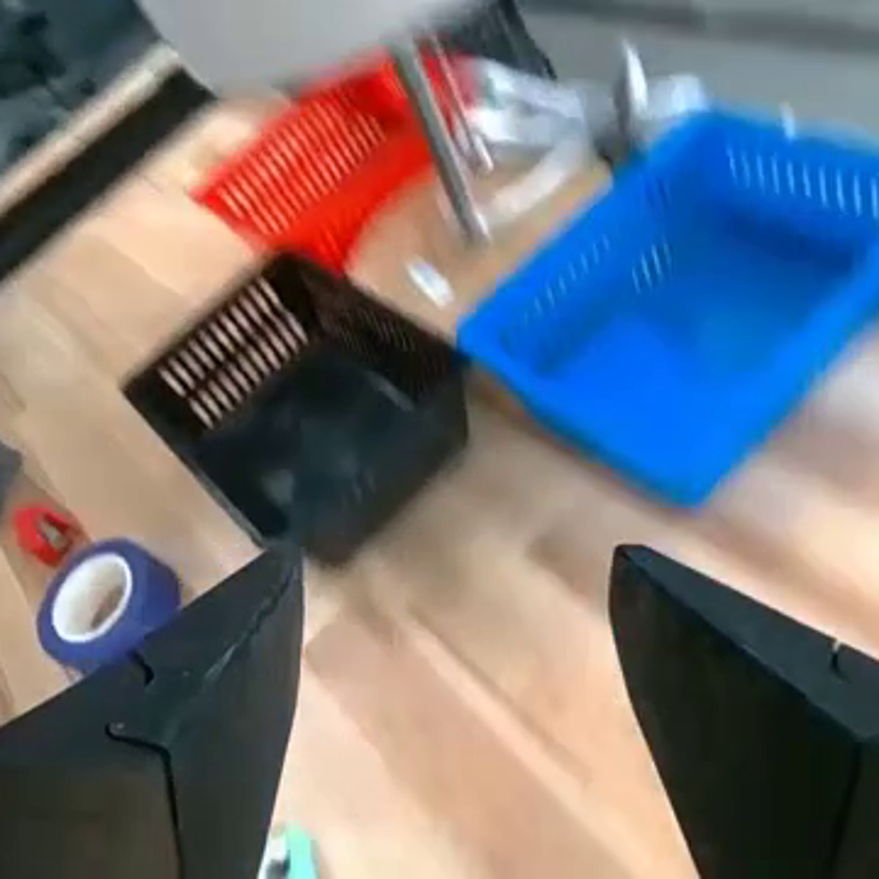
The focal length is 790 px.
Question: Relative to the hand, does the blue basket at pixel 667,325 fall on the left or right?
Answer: right

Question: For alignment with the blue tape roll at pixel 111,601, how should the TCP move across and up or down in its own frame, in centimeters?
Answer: left by 14.2 centimeters, down by 14.3 centimeters

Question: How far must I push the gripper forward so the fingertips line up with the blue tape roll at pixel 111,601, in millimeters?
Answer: 221 millimeters

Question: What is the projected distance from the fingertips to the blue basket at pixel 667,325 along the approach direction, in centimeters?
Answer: 24.0 centimeters

